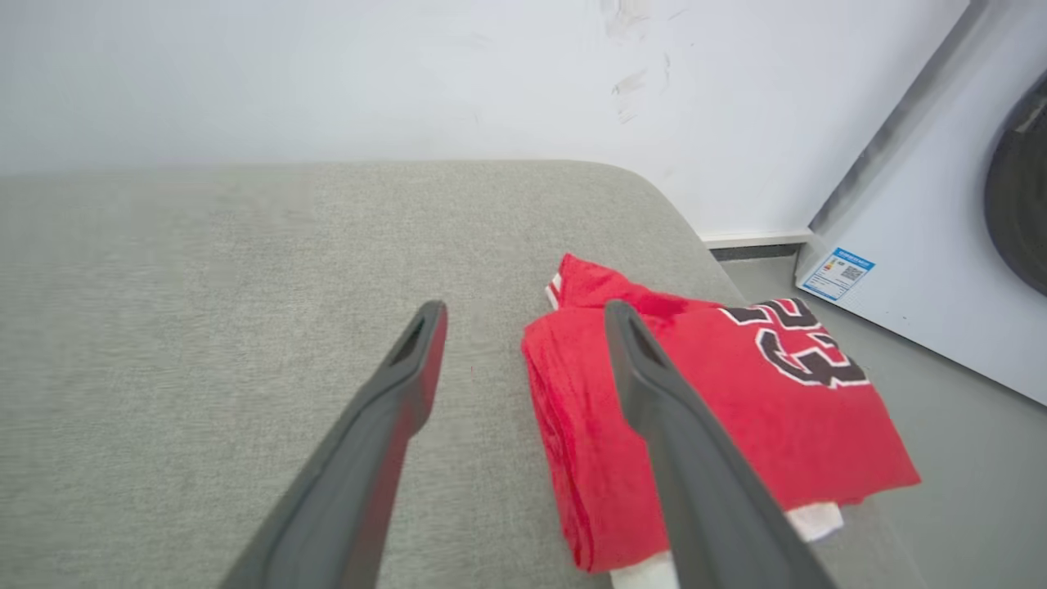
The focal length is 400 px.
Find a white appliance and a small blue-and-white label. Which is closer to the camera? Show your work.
White appliance: pixel (924, 271), depth ≈ 68.3 cm
Small blue-and-white label: pixel (837, 275), depth ≈ 76.5 cm
Compare the depths: 68.3 < 76.5
Closer to the camera: white appliance
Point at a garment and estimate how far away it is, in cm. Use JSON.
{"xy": [777, 426], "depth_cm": 19.9}
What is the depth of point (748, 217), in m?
0.79
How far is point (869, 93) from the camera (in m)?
0.64
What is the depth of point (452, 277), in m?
0.28
